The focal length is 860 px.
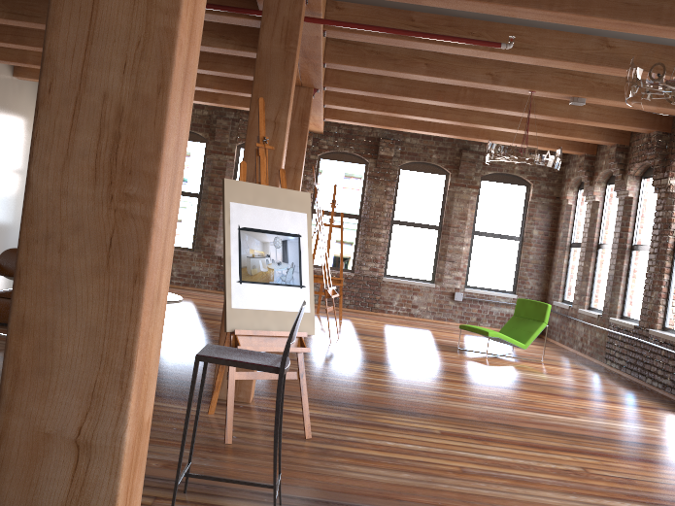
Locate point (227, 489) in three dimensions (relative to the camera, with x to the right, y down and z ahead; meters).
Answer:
(-0.54, 1.16, 4.21)

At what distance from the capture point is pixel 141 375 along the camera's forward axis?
1941 mm

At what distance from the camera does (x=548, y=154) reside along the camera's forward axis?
8.95 m

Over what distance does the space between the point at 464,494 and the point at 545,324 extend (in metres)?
7.12

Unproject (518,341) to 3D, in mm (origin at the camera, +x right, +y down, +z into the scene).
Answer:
(2407, 1178, 11512)

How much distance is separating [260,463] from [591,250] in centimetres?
995

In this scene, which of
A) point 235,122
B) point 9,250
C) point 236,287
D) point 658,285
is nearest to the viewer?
point 236,287

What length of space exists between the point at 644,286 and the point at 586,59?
4.25 meters

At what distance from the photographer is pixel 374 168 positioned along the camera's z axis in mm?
15459

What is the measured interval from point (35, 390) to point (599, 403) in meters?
7.60

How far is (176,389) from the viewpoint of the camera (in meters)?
6.42

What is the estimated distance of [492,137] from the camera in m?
13.6

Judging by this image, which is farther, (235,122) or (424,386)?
(235,122)

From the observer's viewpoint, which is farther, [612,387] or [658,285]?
[658,285]

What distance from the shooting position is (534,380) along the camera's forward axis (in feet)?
31.8

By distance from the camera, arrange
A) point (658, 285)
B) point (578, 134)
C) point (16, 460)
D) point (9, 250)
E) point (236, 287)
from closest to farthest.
point (16, 460)
point (236, 287)
point (9, 250)
point (658, 285)
point (578, 134)

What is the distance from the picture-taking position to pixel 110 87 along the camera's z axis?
186cm

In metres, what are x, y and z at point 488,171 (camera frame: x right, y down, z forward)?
(2.70, -1.46, 15.50)

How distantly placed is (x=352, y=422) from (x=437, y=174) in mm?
10083

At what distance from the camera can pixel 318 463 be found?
491 centimetres

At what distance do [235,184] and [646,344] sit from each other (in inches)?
280

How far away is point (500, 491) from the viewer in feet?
15.9

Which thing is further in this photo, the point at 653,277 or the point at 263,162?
the point at 653,277
